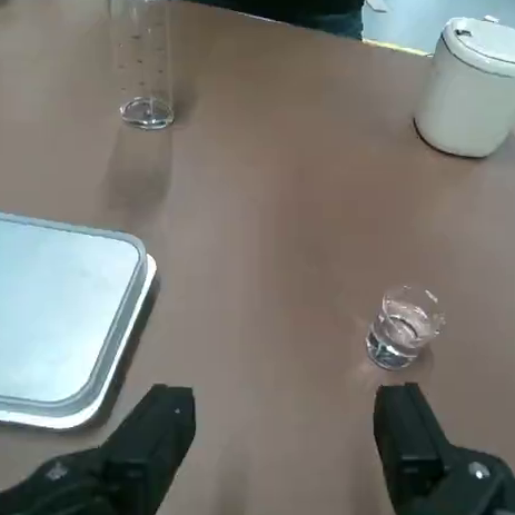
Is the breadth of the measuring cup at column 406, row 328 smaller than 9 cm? Yep
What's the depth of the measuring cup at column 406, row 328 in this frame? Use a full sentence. In this image, the depth of the measuring cup at column 406, row 328 is roughly 33.4 cm.
